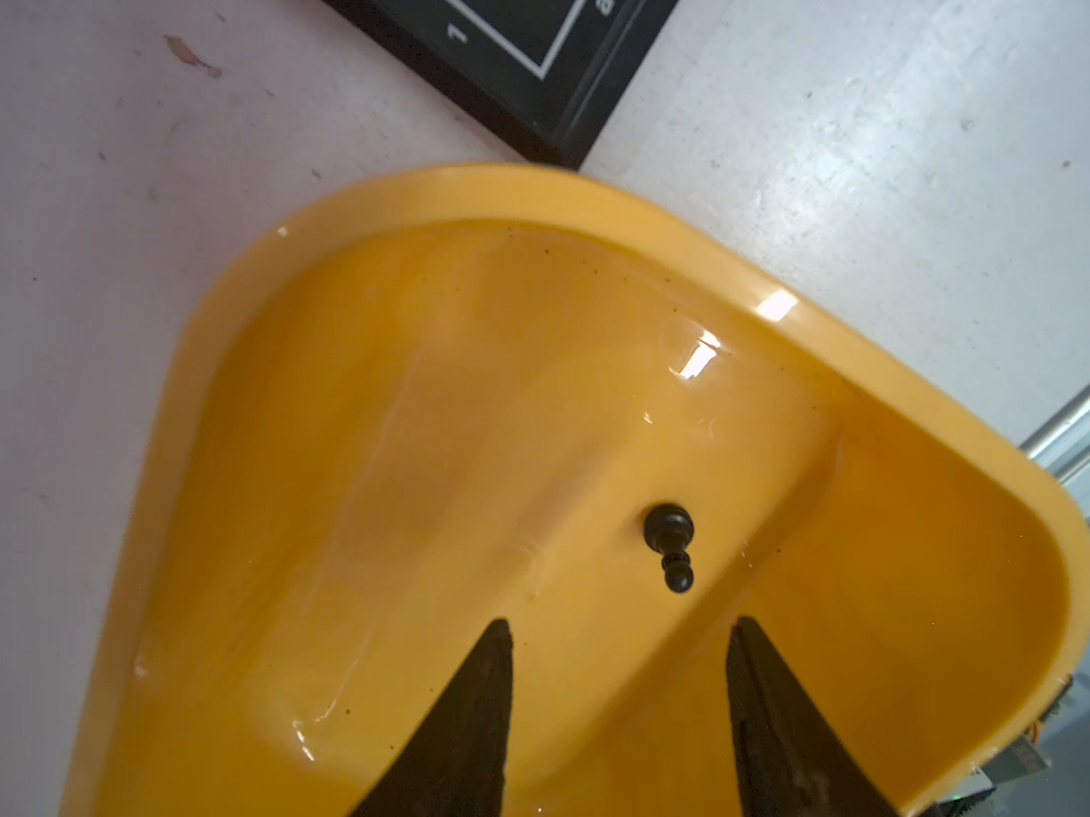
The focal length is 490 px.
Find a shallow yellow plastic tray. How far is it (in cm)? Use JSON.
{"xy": [484, 360], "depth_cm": 13.0}
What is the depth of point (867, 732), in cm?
12.2
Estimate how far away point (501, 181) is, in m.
0.06
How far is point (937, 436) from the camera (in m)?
0.07
